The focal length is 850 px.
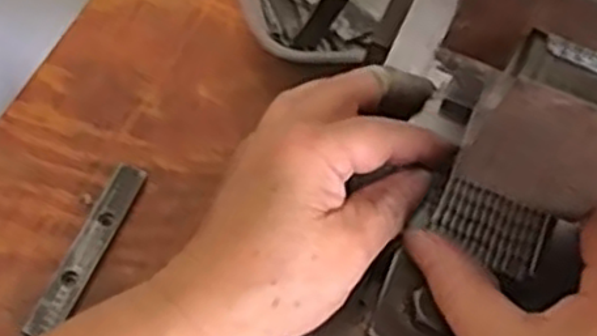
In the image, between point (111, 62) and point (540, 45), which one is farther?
point (111, 62)

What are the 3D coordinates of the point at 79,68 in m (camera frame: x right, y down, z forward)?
(-0.122, -0.056, 0.464)

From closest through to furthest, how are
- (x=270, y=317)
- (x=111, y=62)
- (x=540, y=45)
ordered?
(x=540, y=45) → (x=270, y=317) → (x=111, y=62)

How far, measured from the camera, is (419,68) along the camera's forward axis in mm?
379

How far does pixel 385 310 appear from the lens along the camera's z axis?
0.316 meters

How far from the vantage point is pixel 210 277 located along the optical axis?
11.01 inches

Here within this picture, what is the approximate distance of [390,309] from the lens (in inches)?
12.44

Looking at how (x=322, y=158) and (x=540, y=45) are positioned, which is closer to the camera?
(x=540, y=45)

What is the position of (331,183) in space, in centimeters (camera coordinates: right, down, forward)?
(1.1, 0.6, 29.9)

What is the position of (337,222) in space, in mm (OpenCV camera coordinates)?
(13, 19, 293)

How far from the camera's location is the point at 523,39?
0.837 ft

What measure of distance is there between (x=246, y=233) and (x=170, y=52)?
223 mm

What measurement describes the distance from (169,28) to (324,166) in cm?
22.5

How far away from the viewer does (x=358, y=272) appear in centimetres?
29.7

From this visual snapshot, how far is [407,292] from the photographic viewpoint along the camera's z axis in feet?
1.059

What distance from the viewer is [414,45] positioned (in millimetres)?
386

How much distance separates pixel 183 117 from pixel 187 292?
0.197 metres

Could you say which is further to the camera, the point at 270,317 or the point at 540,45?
the point at 270,317

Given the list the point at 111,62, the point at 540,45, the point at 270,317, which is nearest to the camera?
the point at 540,45

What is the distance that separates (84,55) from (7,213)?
0.347 feet

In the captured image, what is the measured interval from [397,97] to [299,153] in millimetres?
76

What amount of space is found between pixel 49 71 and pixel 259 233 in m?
0.231

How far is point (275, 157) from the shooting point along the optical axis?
0.961 feet
